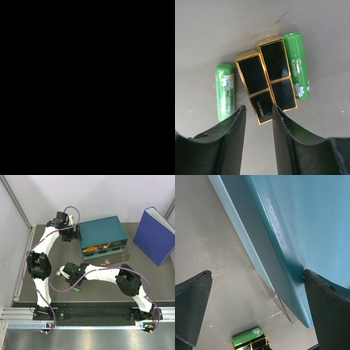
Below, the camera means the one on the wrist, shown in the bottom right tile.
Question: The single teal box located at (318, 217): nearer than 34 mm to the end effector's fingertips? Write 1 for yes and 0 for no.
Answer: 0

